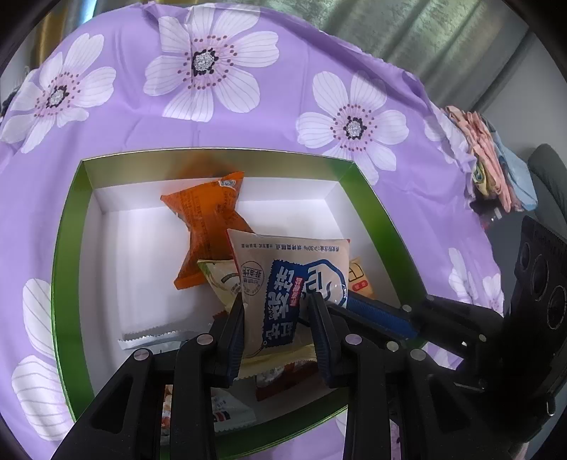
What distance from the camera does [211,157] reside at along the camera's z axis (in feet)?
0.525

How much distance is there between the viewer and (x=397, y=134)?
1.208 ft

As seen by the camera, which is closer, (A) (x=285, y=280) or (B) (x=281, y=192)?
(A) (x=285, y=280)

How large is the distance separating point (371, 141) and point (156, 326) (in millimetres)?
451

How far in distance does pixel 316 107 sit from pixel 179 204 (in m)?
0.307

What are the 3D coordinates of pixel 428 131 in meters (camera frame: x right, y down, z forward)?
(0.335, -0.253, 0.369)

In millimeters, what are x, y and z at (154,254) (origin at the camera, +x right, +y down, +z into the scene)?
(-109, 11, 164)

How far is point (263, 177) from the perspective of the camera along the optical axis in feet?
0.672

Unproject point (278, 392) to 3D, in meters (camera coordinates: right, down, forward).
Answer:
(-0.002, 0.114, 0.137)

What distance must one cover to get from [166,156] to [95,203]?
3.16 inches

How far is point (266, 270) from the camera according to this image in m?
0.106

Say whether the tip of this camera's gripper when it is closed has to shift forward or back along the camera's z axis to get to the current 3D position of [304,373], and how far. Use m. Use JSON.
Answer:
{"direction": "forward", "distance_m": 0.021}

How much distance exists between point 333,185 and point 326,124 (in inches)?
6.77

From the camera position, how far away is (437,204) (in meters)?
0.424

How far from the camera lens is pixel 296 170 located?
0.209 m

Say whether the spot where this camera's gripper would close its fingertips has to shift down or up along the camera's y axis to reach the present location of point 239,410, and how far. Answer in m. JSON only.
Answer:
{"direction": "down", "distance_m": 0.063}

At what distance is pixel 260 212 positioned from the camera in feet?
0.750

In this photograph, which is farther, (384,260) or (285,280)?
(384,260)

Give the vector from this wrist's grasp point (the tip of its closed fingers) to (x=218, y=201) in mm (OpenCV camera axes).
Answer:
(-46, -64, 21)

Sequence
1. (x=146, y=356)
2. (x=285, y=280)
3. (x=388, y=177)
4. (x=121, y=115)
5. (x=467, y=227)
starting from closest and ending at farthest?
(x=146, y=356) < (x=285, y=280) < (x=121, y=115) < (x=388, y=177) < (x=467, y=227)

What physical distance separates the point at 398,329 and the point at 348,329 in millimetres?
50

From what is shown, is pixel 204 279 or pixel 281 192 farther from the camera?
pixel 281 192

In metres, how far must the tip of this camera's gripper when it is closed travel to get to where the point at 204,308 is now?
0.070

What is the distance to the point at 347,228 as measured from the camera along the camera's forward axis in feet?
0.821

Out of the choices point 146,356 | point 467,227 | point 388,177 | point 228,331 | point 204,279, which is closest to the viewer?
point 146,356

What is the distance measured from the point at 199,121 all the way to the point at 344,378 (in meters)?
0.368

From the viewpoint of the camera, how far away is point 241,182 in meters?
0.195
